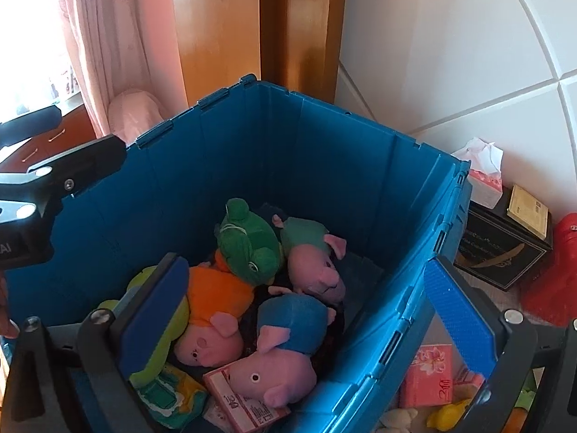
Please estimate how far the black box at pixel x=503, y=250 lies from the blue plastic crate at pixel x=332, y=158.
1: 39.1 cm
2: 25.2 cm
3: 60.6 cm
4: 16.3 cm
1

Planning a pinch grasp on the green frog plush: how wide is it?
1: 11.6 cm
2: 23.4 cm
1

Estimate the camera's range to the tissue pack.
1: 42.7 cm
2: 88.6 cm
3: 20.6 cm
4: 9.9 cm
1

